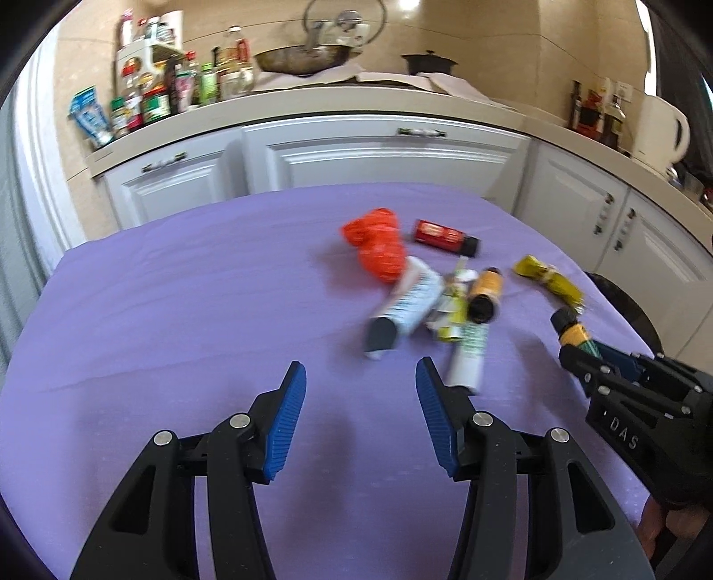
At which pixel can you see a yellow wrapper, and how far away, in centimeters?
(548, 279), 22.3 centimeters

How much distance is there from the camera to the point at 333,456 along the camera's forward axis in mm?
128

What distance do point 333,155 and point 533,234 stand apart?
1.416 ft

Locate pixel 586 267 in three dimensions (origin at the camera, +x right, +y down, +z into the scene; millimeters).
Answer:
(630, -89, 567)

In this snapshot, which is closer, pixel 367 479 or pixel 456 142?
pixel 367 479

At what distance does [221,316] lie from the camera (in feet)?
0.661

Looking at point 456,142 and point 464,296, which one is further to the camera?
point 456,142

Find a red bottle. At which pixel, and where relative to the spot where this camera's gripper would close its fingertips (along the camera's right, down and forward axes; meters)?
[446, 237], offset (0.089, -0.099, 0.137)

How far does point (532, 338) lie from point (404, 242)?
0.535 feet

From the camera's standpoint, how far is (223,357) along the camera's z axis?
0.172 metres

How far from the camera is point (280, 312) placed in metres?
0.206

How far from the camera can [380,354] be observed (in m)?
0.178

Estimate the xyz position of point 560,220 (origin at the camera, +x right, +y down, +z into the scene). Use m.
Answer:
(0.588, -0.232, 0.619)

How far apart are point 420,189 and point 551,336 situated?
311 mm

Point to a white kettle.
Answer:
(660, 130)

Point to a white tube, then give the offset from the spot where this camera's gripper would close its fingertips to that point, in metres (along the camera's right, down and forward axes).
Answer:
(406,308), offset (0.029, -0.029, 0.041)

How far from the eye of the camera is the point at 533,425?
0.134 metres

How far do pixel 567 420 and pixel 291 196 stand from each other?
1.348 ft

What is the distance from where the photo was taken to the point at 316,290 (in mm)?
225

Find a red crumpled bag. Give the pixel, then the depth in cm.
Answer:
(377, 250), 20.8 cm

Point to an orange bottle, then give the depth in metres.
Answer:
(486, 295), 0.182 metres

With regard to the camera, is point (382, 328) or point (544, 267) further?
point (544, 267)

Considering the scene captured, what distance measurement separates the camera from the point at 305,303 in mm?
215
